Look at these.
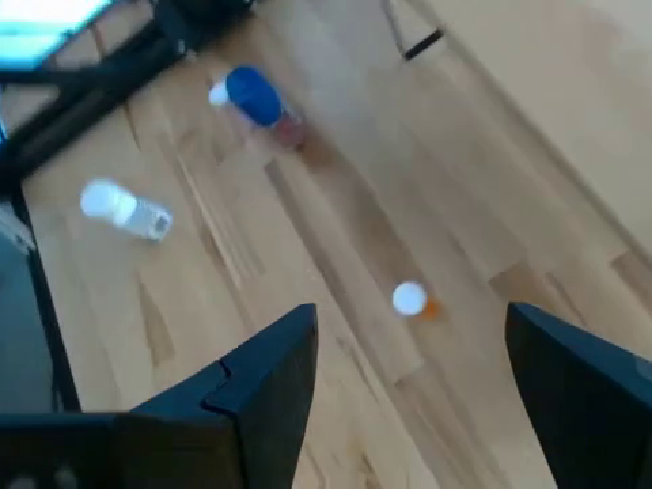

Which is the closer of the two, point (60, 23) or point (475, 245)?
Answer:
Point (475, 245)
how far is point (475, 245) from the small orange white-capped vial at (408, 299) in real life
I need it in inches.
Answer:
Roughly 3.8 inches
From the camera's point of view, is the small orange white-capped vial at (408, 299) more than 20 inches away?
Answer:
No
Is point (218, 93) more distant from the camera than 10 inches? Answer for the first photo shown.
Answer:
Yes
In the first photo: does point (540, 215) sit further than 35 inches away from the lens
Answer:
No
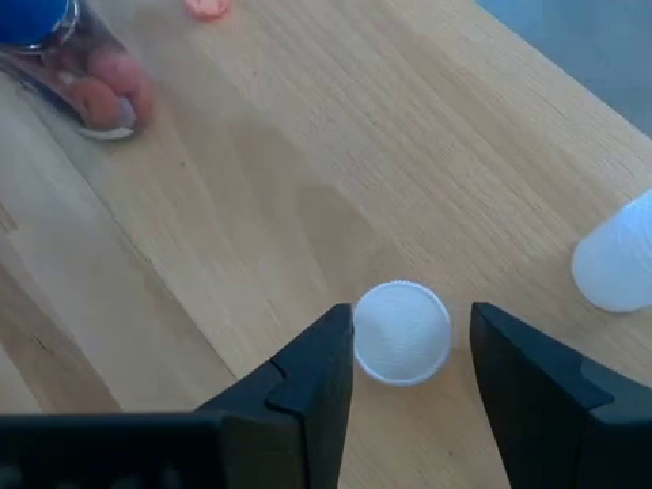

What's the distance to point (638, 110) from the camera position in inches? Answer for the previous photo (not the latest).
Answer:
Roughly 9.2 inches
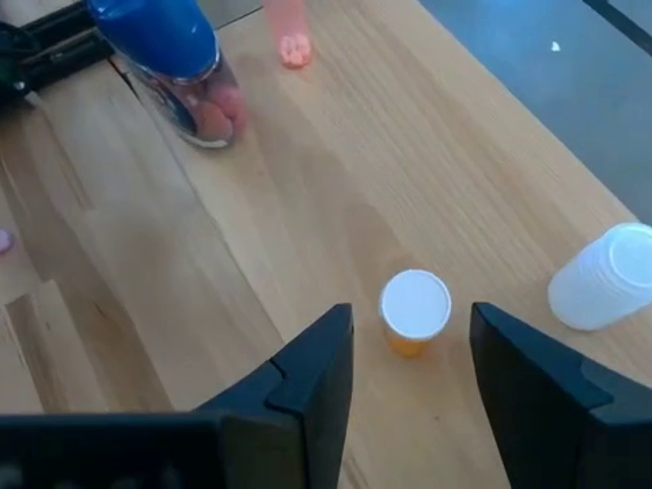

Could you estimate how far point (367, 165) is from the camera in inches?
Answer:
Roughly 10.1 inches
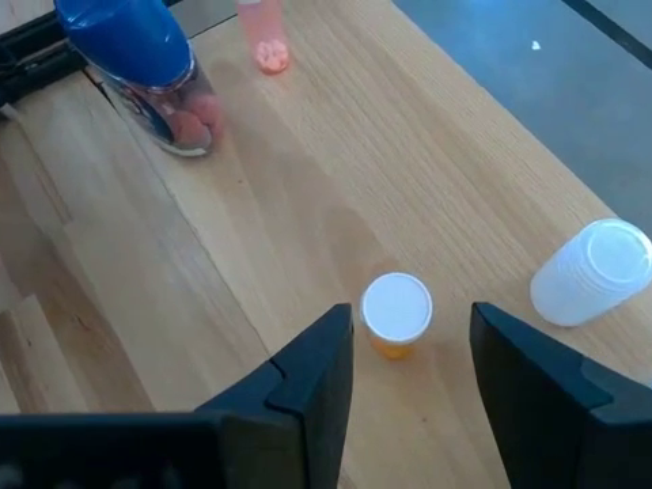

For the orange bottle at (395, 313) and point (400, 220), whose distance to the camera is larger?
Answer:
Point (400, 220)
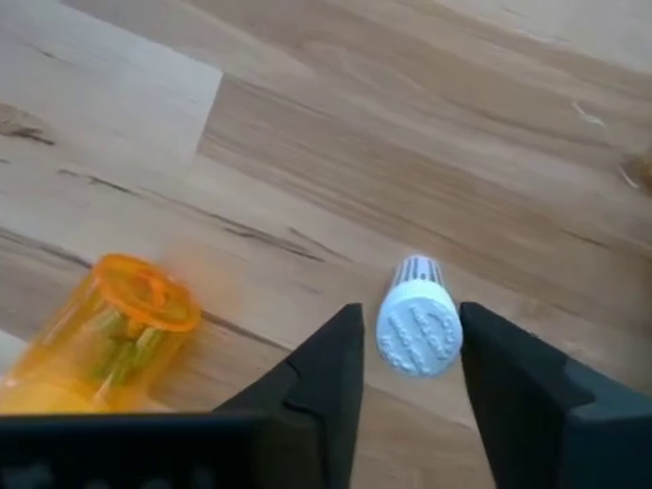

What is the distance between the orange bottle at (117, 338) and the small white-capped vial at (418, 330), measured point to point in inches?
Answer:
Roughly 4.7 inches
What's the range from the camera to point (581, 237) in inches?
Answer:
Roughly 5.9 inches
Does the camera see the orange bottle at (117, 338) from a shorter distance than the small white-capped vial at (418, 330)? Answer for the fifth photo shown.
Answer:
No
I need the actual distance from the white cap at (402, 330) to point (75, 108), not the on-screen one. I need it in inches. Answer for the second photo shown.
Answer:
Roughly 6.2 inches
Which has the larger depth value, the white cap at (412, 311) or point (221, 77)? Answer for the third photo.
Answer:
Point (221, 77)
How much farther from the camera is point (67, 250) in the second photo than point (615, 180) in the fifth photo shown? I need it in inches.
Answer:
8.8 inches
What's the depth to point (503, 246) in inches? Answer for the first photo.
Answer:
Roughly 15.2 inches
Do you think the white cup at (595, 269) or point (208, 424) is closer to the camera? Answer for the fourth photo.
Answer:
Point (208, 424)
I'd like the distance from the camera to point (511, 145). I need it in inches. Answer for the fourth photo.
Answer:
Roughly 9.9 inches
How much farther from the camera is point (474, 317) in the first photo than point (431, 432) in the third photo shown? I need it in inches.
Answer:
7.1 inches
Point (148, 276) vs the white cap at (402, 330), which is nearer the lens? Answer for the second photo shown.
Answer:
The white cap at (402, 330)
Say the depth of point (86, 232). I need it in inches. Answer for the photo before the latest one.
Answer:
Roughly 17.0 inches
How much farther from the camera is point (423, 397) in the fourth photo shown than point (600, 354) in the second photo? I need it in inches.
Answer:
2.0 inches
